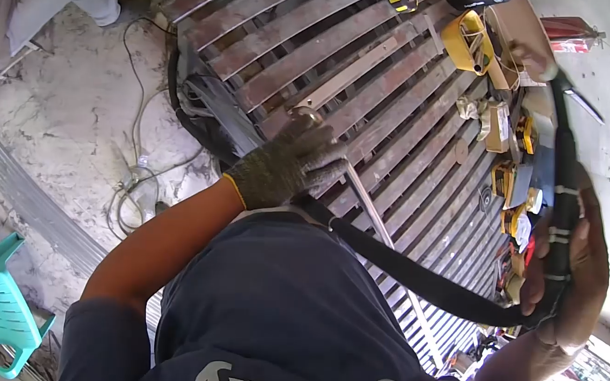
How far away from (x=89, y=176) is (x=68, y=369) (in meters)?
1.259

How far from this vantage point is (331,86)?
572 millimetres

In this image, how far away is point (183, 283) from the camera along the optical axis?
359 mm

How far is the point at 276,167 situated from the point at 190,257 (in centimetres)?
18.6

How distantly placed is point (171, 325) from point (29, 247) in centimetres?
138.4

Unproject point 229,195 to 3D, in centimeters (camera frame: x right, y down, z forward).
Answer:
(-11.7, 0.7, 43.1)

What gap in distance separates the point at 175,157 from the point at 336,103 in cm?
96.3

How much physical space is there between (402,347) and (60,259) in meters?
1.628

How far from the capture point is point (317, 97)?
56.3 cm

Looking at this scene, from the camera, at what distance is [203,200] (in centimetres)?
41.0

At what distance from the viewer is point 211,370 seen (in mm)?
210

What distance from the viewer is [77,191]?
1069 millimetres

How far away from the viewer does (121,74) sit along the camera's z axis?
1040 millimetres

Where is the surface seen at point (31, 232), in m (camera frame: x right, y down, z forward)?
(-1.412, 0.203, 0.959)

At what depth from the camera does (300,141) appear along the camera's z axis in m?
0.431

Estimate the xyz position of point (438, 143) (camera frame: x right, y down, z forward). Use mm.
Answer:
(391, -137, 756)

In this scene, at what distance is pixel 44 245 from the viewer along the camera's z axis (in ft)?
3.328

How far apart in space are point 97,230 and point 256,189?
119.7cm
